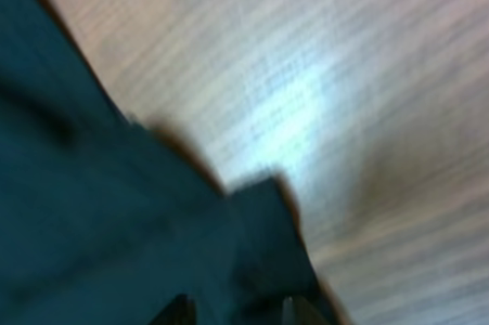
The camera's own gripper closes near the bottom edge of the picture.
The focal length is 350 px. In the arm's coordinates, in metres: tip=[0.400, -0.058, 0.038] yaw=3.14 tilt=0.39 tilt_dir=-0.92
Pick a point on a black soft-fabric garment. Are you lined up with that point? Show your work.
Black soft-fabric garment: pixel (63, 225)
Spot straight below the gripper: (265, 260)
Offset right in the image ≈ -0.097 m
Offset up in the image ≈ 0.006 m
Image right, in the arm's axes = (cos(yaw), sin(yaw)) = (cos(3.14), sin(3.14)) = (-1.000, 0.002)
Image up, in the arm's axes = (-sin(yaw), cos(yaw)) = (-0.002, -1.000)
Move = offset right · image right + offset up · image up = -0.097 · (-1.000, 0.002) + 0.006 · (-0.002, -1.000) = (0.097, -0.006) m
Goal = tip + move = (0.400, -0.058) + (0.097, -0.006) = (0.497, -0.064) m
Distance to move = √(0.097² + (-0.006)²) = 0.097 m
Lined up (within 0.02 m)? 0.097 ≥ 0.02, so no
